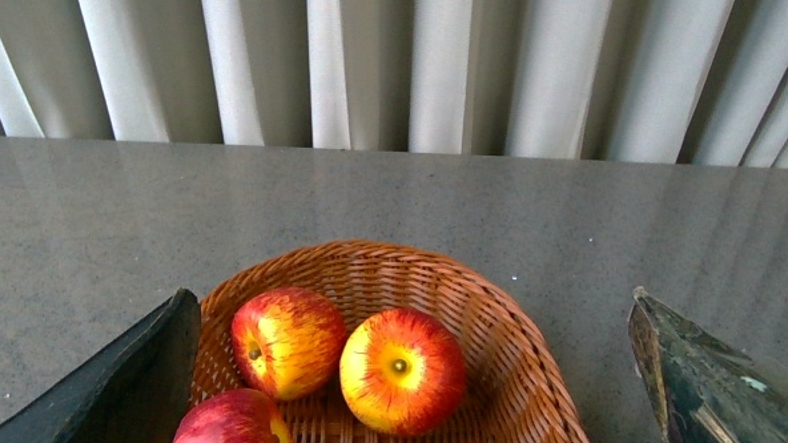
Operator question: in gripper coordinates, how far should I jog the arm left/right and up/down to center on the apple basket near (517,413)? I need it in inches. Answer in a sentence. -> In the gripper's frame, pointing the fingers straight at the apple basket near (517,413) calls for a shift of 3.2 inches right and 7.5 inches down.
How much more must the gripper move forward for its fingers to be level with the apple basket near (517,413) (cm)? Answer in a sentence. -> The approach depth from the fingertips to the apple basket near (517,413) is about 12.5 centimeters.
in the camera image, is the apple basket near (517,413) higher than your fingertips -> No.
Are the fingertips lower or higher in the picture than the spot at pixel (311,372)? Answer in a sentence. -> In the picture, the fingertips appear higher than the spot at pixel (311,372).
